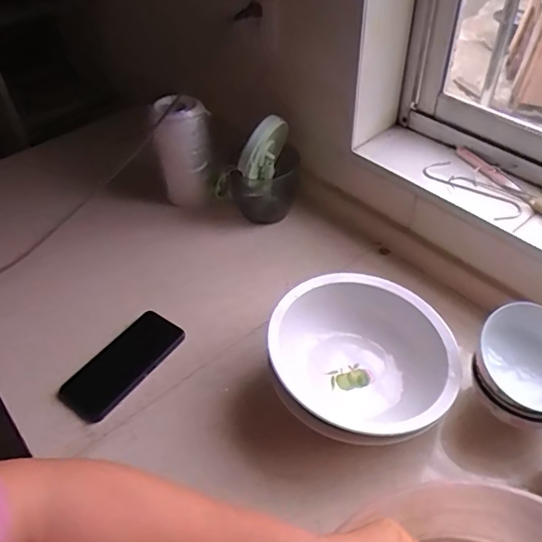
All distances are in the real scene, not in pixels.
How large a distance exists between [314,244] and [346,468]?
1.327 ft

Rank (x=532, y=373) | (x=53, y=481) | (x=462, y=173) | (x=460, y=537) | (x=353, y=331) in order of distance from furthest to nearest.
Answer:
(x=462, y=173)
(x=353, y=331)
(x=532, y=373)
(x=460, y=537)
(x=53, y=481)

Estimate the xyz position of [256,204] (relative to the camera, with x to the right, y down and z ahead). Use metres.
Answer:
(-0.026, -0.120, 0.909)

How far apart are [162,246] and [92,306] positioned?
0.565 feet

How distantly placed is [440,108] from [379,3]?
0.691 feet

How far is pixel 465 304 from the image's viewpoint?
78.0 centimetres

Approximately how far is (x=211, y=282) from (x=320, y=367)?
30.7cm

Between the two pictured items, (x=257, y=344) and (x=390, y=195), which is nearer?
(x=257, y=344)

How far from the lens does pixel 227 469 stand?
2.013ft

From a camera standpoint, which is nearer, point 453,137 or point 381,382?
point 381,382

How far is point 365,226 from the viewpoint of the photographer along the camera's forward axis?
2.836 ft

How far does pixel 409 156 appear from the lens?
80.8 cm

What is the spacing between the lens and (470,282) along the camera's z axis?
30.60 inches

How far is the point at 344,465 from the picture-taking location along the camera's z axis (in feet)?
1.969

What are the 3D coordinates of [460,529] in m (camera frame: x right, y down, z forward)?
(0.179, 0.243, 0.475)

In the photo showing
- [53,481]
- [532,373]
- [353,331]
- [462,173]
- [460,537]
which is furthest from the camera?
[462,173]

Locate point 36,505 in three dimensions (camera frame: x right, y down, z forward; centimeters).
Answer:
(-14.9, 14.9, 32.1)

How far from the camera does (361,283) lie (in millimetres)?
682

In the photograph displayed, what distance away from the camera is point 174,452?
62.5 cm

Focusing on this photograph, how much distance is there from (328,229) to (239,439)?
41.1 cm

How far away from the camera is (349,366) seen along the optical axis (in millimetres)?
649

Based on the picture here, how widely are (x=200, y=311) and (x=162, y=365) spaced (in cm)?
14.2

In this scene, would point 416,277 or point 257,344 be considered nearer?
point 257,344
